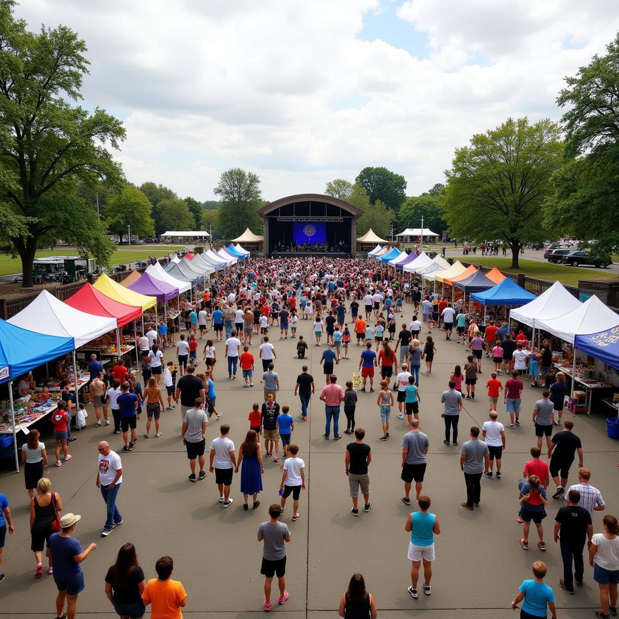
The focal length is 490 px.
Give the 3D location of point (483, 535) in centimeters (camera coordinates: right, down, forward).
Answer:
(230, 298, 646)

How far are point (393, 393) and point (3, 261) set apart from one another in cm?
5130

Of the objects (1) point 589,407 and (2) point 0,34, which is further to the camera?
(2) point 0,34

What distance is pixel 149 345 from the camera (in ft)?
47.6

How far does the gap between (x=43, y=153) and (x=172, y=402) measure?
2170 cm

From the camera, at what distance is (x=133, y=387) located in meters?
9.91

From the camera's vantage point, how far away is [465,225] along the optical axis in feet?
139

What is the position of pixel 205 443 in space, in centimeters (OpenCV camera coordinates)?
(-199, 257, 937)

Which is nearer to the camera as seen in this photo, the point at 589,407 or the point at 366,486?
the point at 366,486

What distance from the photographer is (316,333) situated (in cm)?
1753

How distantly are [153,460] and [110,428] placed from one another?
2.20 meters

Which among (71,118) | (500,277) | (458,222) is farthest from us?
(458,222)

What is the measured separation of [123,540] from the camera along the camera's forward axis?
20.7 feet

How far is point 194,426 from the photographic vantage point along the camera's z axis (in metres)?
7.75

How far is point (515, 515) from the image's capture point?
6949 mm

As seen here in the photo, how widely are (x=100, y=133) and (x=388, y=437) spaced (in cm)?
2568

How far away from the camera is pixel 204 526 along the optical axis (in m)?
6.62

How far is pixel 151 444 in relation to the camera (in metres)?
9.46

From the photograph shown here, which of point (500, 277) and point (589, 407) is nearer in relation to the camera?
point (589, 407)

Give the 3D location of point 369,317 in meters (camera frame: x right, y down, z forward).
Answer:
(2.71, 0.34, 22.20)

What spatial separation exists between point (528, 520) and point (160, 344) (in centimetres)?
1384

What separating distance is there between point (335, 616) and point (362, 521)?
182 centimetres

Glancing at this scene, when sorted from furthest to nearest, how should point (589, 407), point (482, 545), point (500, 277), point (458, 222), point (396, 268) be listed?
point (458, 222) → point (396, 268) → point (500, 277) → point (589, 407) → point (482, 545)
